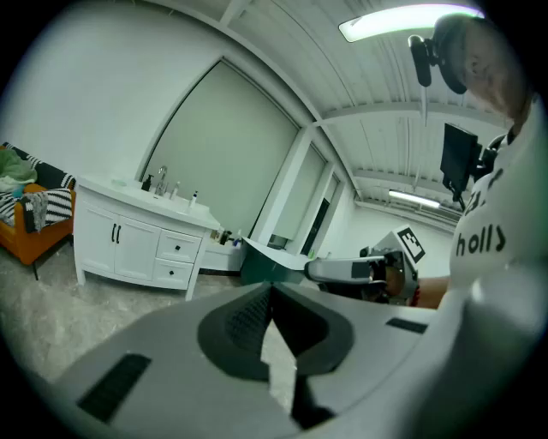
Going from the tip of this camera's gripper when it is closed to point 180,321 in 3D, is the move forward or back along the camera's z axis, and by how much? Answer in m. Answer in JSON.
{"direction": "back", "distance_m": 0.065}

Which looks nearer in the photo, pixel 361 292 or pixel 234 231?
pixel 361 292

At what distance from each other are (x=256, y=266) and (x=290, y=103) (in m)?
2.238

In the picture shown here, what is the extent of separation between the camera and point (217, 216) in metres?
1.594

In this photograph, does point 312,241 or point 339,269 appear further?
point 312,241

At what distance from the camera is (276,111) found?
1612mm

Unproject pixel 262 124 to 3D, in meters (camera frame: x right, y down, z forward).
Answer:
(-0.152, -1.337, 1.565)

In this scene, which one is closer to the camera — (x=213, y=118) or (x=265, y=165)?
(x=213, y=118)

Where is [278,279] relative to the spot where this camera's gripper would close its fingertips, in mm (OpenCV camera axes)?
(44, 516, 1071)

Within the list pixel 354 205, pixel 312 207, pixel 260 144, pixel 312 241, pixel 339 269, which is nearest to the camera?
pixel 339 269

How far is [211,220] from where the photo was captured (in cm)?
91.3

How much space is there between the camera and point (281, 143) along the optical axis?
184.2cm

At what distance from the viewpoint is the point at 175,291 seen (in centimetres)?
93.5

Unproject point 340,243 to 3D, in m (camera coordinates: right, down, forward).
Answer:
(2.129, 0.755, 3.797)

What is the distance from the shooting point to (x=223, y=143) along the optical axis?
136.0cm

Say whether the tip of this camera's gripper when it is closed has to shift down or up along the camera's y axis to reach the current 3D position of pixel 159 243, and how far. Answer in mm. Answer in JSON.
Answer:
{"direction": "down", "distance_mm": 102}

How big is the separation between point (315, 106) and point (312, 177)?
1284mm

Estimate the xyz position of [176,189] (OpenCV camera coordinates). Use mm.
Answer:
(-861, -278, 981)

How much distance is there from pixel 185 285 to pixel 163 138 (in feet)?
4.705

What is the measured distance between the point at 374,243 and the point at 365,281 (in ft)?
14.136

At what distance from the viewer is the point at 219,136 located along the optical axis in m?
1.304

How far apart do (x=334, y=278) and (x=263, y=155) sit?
1897 millimetres

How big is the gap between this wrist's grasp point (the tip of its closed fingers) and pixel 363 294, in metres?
0.112

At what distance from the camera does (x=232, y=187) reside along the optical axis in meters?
1.607

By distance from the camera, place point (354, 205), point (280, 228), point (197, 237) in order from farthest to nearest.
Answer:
point (354, 205) > point (280, 228) > point (197, 237)

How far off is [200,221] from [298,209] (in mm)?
1924

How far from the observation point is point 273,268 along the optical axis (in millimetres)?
1119
